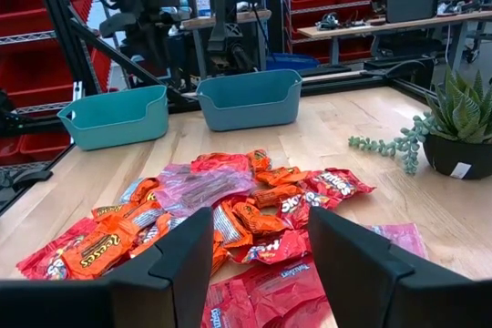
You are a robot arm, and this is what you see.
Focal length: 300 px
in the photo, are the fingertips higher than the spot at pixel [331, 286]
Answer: yes
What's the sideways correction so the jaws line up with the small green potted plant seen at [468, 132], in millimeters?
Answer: 239 mm to the right
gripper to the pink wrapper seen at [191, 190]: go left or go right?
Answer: left
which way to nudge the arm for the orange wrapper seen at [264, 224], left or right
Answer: right
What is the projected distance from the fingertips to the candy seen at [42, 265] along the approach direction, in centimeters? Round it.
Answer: 14 cm
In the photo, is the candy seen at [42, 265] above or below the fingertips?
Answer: below
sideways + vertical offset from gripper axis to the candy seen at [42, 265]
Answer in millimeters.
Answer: 201 mm to the left, 136 mm down
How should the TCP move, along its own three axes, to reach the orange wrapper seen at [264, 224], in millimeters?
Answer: 18 mm to the right, 100 mm down, 156 mm forward
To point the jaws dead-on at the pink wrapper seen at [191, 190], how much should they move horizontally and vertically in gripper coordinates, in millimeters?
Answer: 64 mm to the left, 97 mm down
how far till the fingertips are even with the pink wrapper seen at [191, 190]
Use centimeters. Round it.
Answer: 23 cm
